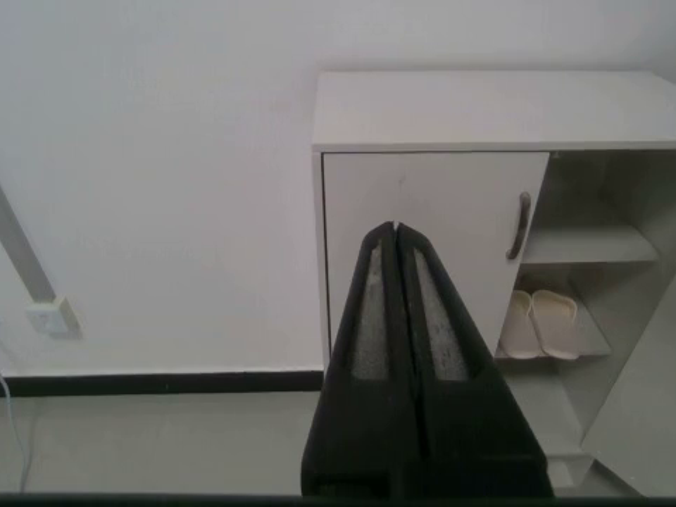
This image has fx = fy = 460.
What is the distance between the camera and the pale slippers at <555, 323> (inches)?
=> 31.2
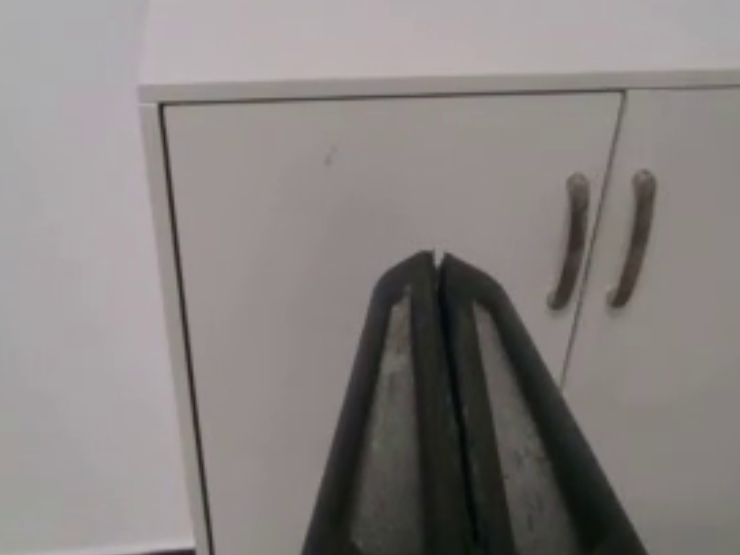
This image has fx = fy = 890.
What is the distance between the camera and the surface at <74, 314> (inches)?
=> 31.7
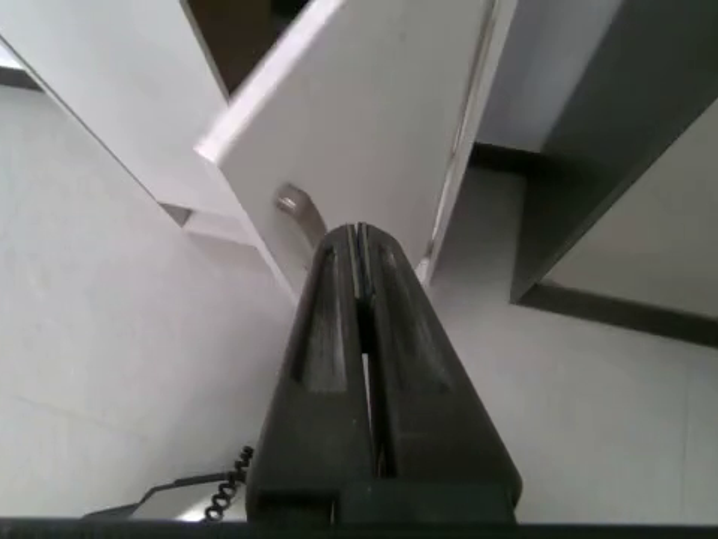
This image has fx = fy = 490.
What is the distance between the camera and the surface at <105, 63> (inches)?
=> 23.4
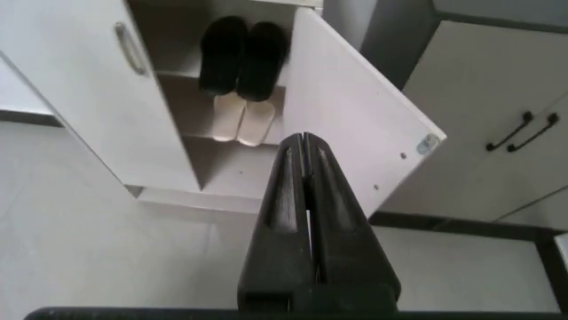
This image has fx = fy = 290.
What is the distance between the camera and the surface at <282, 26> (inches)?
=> 25.9
